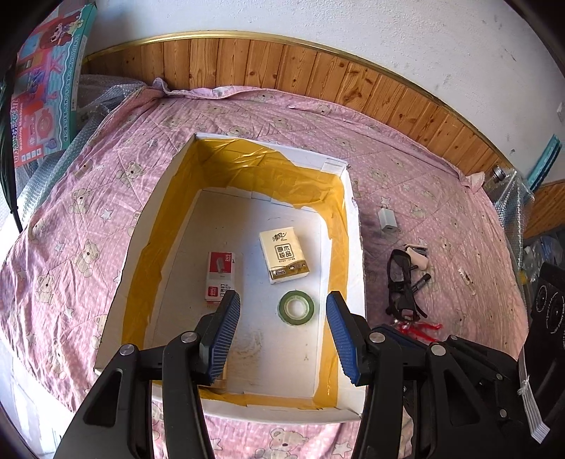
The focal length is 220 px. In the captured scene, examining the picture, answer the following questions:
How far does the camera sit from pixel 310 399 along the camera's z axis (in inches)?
8.55

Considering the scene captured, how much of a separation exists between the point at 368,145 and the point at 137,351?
0.662 metres

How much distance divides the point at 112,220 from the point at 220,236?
8.16 inches

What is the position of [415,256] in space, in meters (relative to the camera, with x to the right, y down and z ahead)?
(0.251, 0.032, 0.355)

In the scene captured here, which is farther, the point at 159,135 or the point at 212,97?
the point at 212,97

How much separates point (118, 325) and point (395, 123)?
80.3 centimetres

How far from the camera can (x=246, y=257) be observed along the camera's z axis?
312 millimetres

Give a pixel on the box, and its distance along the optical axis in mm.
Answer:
[357,268], 203 mm

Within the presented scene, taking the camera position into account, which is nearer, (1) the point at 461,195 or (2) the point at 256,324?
(2) the point at 256,324

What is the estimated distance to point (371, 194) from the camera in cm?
44.4

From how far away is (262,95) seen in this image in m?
0.536

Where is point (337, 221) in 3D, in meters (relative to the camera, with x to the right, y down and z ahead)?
(0.076, -0.024, 0.294)

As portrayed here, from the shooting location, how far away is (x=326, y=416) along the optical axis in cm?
12.7

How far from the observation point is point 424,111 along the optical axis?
49.2 cm

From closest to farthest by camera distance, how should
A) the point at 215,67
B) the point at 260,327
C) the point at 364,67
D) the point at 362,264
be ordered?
the point at 362,264, the point at 260,327, the point at 364,67, the point at 215,67

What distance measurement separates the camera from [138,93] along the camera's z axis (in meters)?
0.394

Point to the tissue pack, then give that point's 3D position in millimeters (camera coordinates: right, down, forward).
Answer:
(283, 255), at (2, 22, 297)

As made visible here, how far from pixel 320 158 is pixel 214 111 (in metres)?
0.377

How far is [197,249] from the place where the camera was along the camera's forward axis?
30.3 cm
